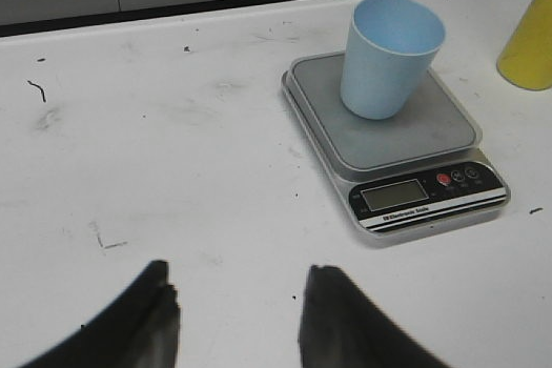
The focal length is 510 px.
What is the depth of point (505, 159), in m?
0.497
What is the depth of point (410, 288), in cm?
40.2
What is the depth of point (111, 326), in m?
0.088
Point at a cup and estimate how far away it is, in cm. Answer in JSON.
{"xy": [397, 35], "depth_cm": 44.5}
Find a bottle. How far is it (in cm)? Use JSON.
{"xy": [547, 38], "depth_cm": 51.7}
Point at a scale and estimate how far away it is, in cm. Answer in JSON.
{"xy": [409, 172], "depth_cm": 44.5}
